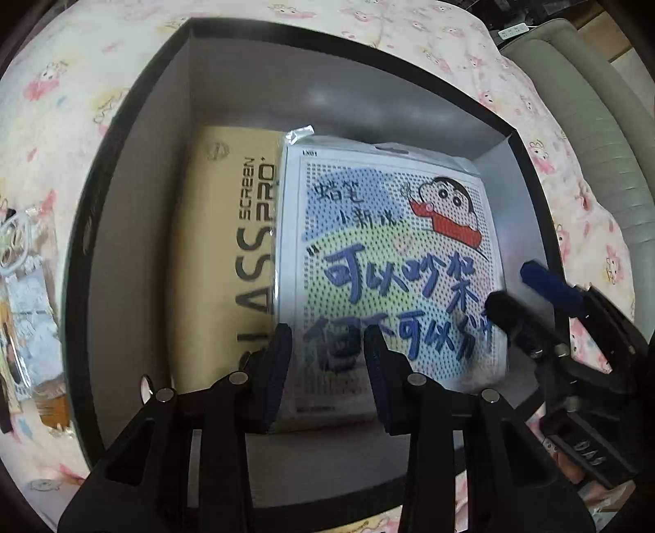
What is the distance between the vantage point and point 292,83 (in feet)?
0.440

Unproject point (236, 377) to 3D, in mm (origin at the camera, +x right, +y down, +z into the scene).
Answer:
(-33, 41, 85)

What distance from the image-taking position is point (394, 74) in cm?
13.1

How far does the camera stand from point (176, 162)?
0.420 feet

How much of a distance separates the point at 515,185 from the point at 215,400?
280mm

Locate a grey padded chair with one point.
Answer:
(593,135)

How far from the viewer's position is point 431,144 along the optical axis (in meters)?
0.205

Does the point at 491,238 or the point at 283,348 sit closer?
the point at 283,348

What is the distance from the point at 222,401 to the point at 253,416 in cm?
1.2

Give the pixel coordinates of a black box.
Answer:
(122, 135)

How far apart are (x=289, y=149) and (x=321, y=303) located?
101 millimetres

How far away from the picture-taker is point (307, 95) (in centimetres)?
14.7

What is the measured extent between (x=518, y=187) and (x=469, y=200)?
0.261 ft

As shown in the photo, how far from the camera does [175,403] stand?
0.070m

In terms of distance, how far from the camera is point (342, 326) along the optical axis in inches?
5.38

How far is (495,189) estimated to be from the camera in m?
0.211

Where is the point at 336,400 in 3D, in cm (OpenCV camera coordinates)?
(0.6, 7.3, 12.8)

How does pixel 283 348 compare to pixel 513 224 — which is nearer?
pixel 283 348
